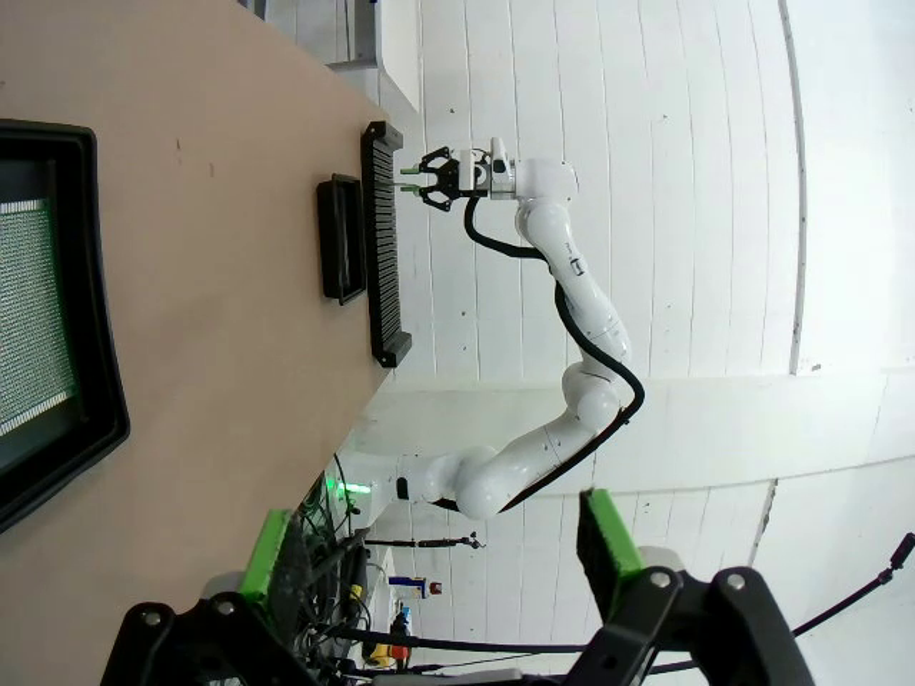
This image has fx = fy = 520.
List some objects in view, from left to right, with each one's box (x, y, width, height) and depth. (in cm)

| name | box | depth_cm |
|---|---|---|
| black plastic tray | [317, 174, 49, 130] | 74.4 |
| black slotted rack | [362, 121, 50, 246] | 103.8 |

